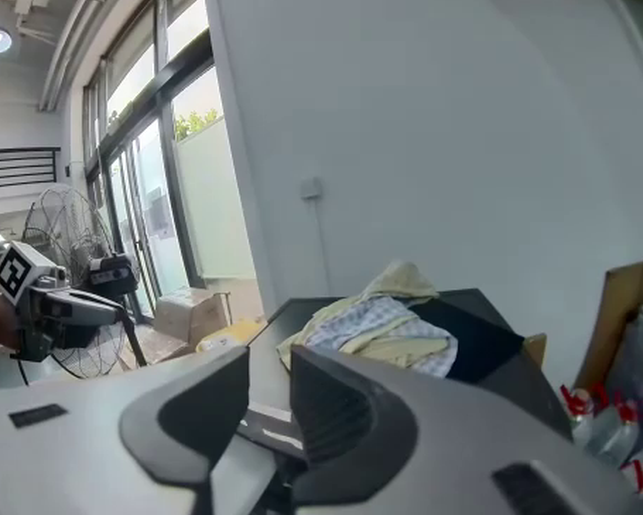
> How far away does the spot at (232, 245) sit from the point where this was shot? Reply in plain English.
In camera coordinates, the spot at (232, 245) has a depth of 150 centimeters.
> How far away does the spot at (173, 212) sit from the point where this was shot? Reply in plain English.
In camera coordinates, the spot at (173, 212) has a depth of 158 centimeters.
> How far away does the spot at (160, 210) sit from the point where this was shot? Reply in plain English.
In camera coordinates, the spot at (160, 210) has a depth of 168 centimeters.
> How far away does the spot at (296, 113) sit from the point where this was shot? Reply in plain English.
In camera coordinates, the spot at (296, 113) has a depth of 83 centimeters.
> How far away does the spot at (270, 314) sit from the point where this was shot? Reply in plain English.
In camera coordinates, the spot at (270, 314) has a depth of 113 centimeters.
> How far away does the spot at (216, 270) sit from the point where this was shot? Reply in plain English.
In camera coordinates, the spot at (216, 270) has a depth of 163 centimeters.
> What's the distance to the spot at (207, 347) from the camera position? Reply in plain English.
The range from the camera to the spot at (207, 347) is 97 centimeters.
